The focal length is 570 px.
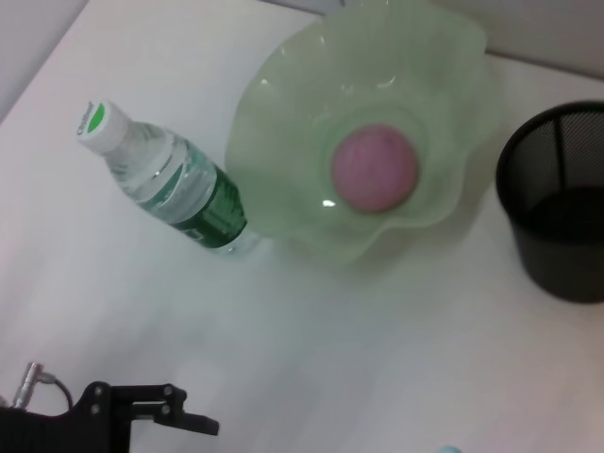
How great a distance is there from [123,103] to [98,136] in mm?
305

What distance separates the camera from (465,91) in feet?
1.356

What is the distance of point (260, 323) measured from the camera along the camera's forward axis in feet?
1.492

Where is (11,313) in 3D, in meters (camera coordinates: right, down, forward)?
(-0.296, 0.086, 0.576)

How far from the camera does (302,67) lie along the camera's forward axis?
0.483 meters

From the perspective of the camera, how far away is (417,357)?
39.3 centimetres

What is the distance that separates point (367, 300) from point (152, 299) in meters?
0.202

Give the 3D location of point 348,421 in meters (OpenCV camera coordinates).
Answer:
(0.028, 0.134, 0.396)

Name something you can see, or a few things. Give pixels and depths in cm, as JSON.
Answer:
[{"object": "pen holder", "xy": [557, 217], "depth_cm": 38.4}, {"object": "bottle", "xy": [176, 189], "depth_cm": 39.9}, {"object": "fruit plate", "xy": [274, 141], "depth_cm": 48.1}]

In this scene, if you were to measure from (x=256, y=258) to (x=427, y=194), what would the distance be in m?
0.152

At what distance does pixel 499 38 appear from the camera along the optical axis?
1.431 ft

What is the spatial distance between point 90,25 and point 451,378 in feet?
2.006

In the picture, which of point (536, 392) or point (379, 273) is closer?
point (536, 392)

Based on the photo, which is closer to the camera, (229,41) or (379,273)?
(379,273)

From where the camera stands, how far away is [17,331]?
1.847ft

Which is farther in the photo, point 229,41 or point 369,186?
point 229,41

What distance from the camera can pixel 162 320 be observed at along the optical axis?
1.627 ft

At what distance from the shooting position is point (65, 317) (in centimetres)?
54.4
